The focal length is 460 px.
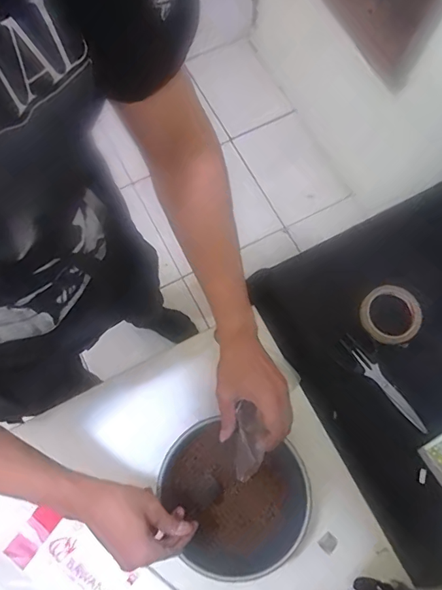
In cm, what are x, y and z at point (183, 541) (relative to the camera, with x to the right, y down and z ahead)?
(-4.3, 28.5, 52.7)

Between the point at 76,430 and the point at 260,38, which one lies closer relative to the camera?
the point at 76,430

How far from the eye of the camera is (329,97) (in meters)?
1.462

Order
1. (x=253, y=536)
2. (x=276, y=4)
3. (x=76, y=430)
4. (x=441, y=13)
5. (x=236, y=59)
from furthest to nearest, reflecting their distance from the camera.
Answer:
(x=236, y=59)
(x=276, y=4)
(x=441, y=13)
(x=76, y=430)
(x=253, y=536)

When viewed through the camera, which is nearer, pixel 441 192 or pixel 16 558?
pixel 16 558

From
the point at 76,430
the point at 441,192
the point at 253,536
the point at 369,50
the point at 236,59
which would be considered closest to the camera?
the point at 253,536

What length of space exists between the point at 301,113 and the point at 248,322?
1.266 m

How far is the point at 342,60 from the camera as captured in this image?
4.416 ft

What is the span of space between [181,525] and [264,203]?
119.7 cm

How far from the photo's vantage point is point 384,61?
121.8 cm

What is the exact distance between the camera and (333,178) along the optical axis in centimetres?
155.3

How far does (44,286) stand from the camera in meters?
0.426

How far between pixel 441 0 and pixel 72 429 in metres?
1.190

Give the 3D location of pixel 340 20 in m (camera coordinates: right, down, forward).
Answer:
(0.341, -0.780, 1.295)

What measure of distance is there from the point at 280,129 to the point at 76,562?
1463mm

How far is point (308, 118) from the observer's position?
5.171ft

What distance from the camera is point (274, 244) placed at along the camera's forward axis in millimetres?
1561

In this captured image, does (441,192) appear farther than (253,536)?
Yes

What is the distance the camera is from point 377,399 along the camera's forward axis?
0.725m

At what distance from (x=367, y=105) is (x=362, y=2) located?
0.263m

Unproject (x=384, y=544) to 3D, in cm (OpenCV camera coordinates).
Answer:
(23.7, 36.2, 66.1)

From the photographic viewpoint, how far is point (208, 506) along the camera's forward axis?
64.6cm

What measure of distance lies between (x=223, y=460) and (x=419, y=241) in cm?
59.2
